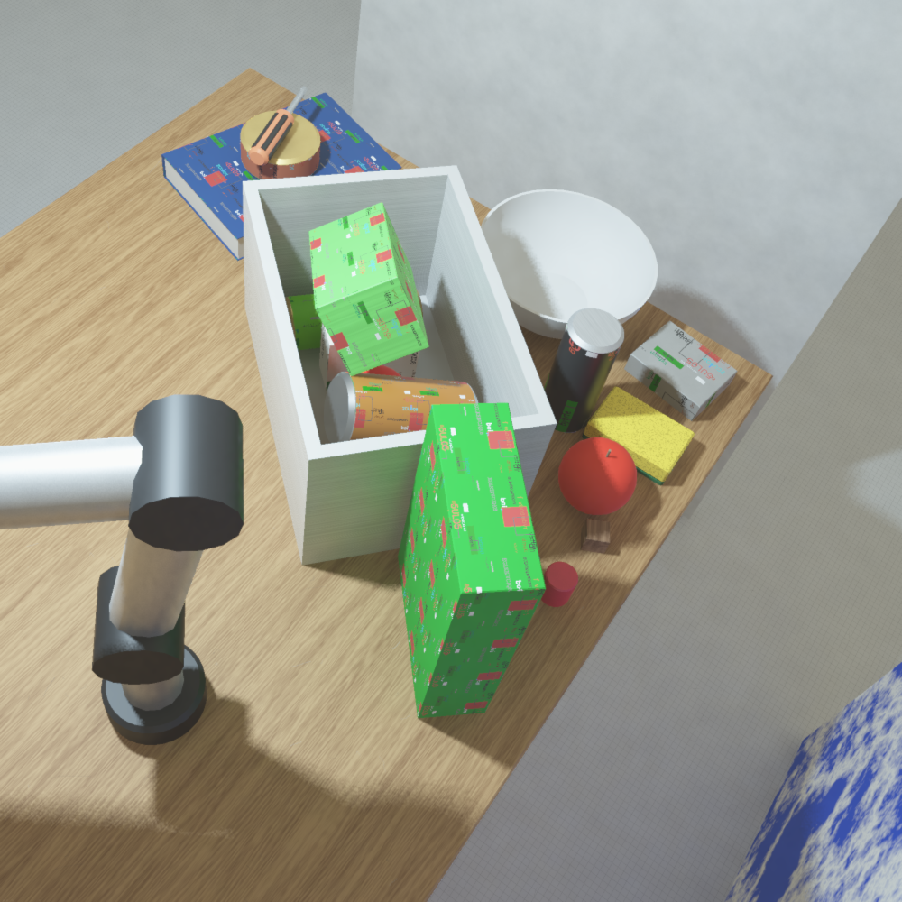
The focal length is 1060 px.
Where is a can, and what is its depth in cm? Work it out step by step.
Pixel: (385, 404)
Endpoints: (323, 409), (471, 388)
Apparent size = sqrt((471 - 323)^2 + (409 - 388)^2) = 149 px
Physical size ≈ 12.9 cm
Distance = focal length * physical size / apparent size = 1060 * 12.9 / 149 = 91.8 cm
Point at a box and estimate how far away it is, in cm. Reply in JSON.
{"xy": [467, 559], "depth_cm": 69.7}
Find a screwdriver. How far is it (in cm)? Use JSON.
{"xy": [274, 133], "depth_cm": 110.5}
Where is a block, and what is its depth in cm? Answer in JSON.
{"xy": [595, 536], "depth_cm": 97.0}
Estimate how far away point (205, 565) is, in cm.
92.1
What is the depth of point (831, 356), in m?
2.040
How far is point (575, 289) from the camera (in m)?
1.164
